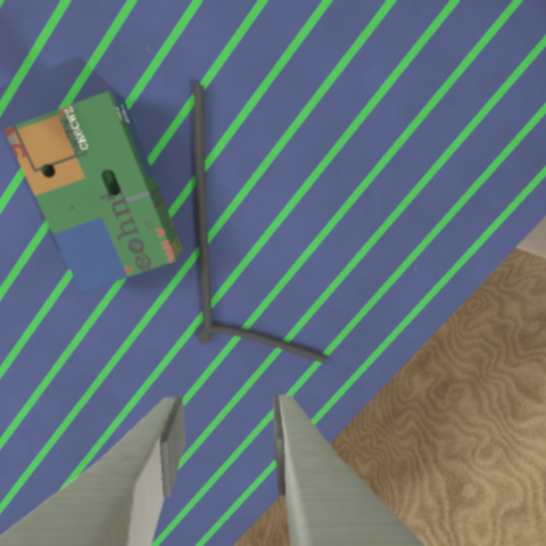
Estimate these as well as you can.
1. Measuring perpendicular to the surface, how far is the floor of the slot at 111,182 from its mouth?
10 millimeters.
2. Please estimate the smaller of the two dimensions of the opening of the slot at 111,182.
8 millimeters.
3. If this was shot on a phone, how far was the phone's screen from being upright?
73 deg.
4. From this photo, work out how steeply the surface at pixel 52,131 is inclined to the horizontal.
0 deg.
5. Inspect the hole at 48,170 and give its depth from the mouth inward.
12 millimeters.
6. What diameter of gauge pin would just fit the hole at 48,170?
8 millimeters.
